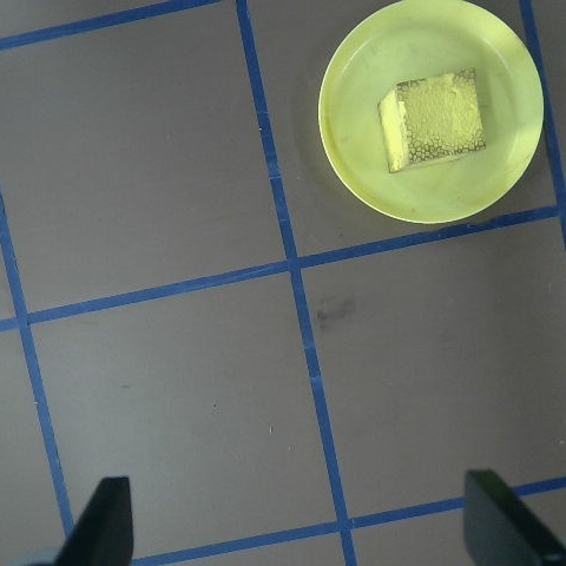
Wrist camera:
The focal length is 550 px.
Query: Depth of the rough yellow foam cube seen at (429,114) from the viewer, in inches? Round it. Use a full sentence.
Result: The distance from the camera to the rough yellow foam cube seen at (429,114) is 16 inches.
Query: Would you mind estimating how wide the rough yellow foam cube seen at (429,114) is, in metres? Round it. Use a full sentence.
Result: The physical width of the rough yellow foam cube seen at (429,114) comes out to 0.07 metres.
